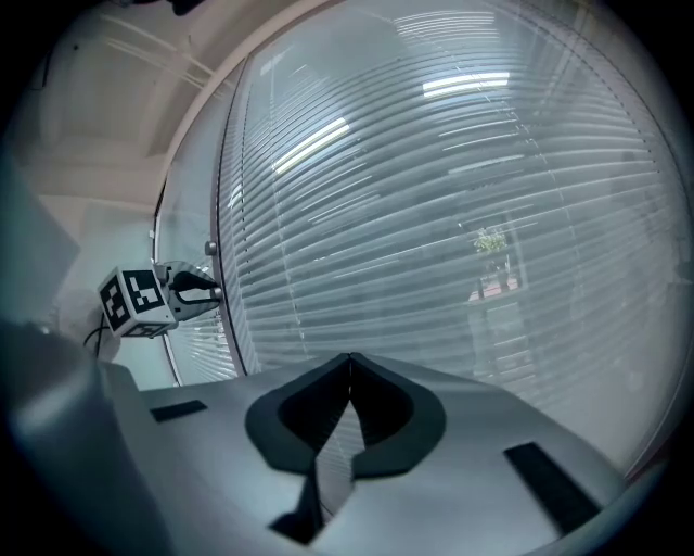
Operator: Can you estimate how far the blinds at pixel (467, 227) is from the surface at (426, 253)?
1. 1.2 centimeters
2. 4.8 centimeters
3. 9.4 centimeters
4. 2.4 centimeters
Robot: 2.
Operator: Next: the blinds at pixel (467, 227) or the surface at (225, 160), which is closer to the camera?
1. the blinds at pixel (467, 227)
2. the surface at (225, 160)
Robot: 1.
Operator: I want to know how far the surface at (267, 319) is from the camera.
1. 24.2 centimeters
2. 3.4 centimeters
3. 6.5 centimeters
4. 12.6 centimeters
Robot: 1.
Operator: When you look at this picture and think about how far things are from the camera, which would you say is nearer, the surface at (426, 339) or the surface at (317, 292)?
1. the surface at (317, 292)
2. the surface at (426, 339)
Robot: 2.
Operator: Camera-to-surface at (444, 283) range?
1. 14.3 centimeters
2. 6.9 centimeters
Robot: 1.
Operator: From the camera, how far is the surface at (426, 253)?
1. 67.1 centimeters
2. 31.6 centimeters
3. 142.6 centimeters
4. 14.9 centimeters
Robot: 4.
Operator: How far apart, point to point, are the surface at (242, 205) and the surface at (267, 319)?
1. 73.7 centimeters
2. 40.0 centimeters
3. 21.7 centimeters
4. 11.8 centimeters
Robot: 3.
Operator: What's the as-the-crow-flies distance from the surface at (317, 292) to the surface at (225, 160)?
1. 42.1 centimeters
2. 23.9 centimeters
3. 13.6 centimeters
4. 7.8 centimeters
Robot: 1.
